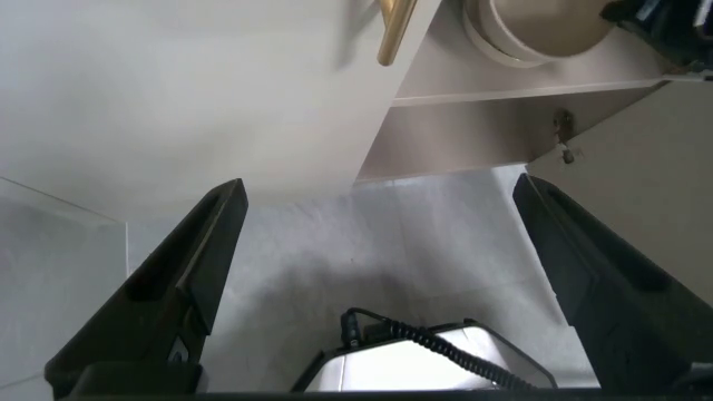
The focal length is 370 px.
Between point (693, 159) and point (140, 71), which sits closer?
point (140, 71)

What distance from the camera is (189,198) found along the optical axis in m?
0.51

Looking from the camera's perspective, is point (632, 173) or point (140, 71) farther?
point (632, 173)

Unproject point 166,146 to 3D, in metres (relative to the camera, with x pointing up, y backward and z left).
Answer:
(0.055, -0.340, 0.179)

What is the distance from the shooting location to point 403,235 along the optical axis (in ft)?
2.48

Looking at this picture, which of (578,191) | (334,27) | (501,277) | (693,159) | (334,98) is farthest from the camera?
(501,277)

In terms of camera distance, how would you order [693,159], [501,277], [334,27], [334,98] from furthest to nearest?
1. [501,277]
2. [693,159]
3. [334,98]
4. [334,27]

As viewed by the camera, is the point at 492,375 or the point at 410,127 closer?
the point at 492,375

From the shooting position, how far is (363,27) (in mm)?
231

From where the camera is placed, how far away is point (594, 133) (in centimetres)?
53.5

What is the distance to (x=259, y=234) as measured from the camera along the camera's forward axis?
2.322 ft

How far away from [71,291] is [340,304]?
0.43 meters

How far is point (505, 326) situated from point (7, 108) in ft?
2.65

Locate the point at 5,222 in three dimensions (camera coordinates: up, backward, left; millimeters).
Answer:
(-20, -397, 390)

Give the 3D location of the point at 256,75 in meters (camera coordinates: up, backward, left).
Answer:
(0.093, -0.259, 0.071)

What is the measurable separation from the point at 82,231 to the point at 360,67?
512 mm

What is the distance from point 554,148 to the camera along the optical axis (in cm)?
61.5

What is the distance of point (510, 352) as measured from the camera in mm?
508

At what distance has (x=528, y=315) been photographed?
759 millimetres

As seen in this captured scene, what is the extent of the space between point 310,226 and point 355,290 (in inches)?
6.14

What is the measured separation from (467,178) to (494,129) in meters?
0.14

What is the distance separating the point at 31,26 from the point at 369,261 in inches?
24.54

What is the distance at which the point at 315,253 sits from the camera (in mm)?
723
